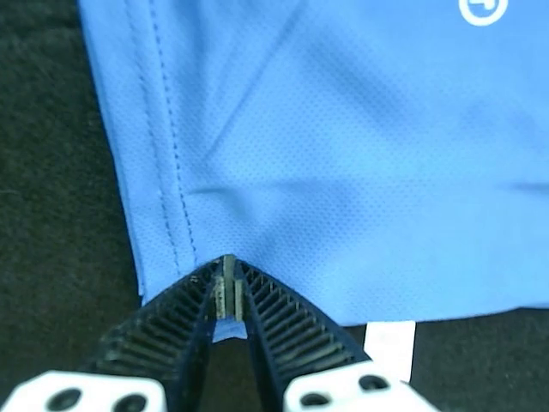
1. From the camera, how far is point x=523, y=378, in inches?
around 5.6 in
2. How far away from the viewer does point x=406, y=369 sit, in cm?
around 14.0 cm
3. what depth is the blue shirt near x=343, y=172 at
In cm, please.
around 11.2 cm
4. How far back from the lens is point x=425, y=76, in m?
around 0.108 m
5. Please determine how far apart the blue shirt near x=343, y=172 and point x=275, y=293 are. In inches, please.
around 1.6 in
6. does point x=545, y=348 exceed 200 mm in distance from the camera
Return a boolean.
false
